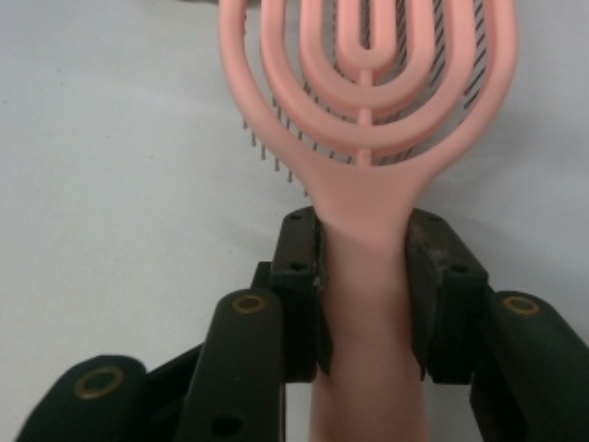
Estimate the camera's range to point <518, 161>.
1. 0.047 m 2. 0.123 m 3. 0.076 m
2. 0.123 m
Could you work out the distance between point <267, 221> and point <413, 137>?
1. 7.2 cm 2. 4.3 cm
1. 7.2 cm
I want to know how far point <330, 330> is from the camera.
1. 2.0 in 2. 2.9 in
2. 2.9 in
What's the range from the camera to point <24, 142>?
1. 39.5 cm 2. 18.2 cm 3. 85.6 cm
2. 18.2 cm
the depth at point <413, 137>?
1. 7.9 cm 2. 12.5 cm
1. 7.9 cm
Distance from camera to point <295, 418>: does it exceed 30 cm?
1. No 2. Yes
1. No
